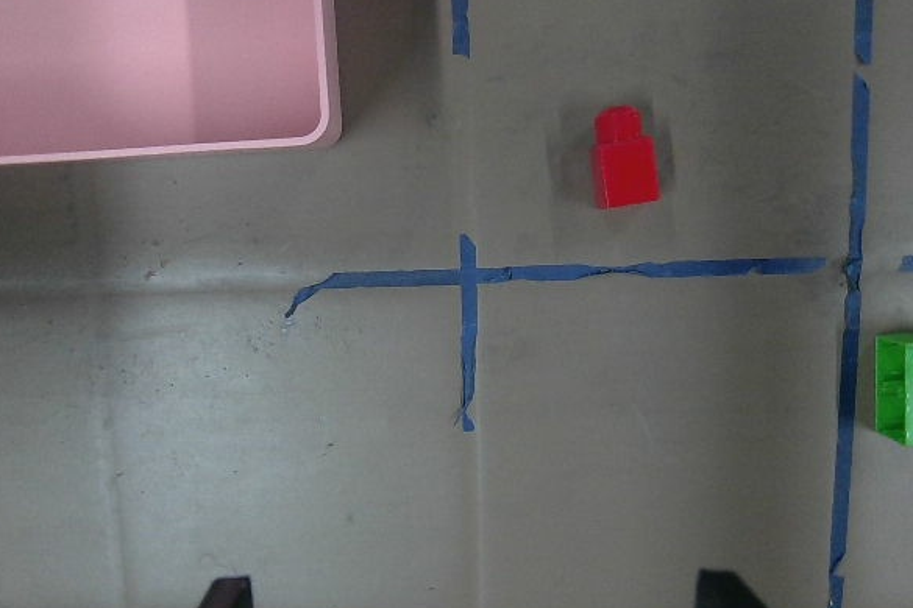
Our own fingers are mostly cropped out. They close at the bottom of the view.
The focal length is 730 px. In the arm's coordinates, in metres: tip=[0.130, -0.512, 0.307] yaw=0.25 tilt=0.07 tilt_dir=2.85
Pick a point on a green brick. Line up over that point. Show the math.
Green brick: at (890, 376)
Spot straight below the gripper: (464, 380)
Offset right in the image ≈ 0.265 m
Offset up in the image ≈ -0.002 m
Image right, in the arm's axes = (cos(yaw), sin(yaw)) = (cos(0.25), sin(0.25)) = (0.969, 0.247)
Image up, in the arm's axes = (-sin(yaw), cos(yaw)) = (-0.247, 0.969)
Move = offset right × image right + offset up × image up = 0.265 × (0.969, 0.247) + (-0.002) × (-0.247, 0.969) = (0.257, 0.064) m
Goal = tip + move = (0.130, -0.512) + (0.257, 0.064) = (0.387, -0.448) m
Distance to move = √(0.257² + 0.064²) = 0.265 m
Already lined up (within 0.02 m)? 0.265 ≥ 0.02, so no
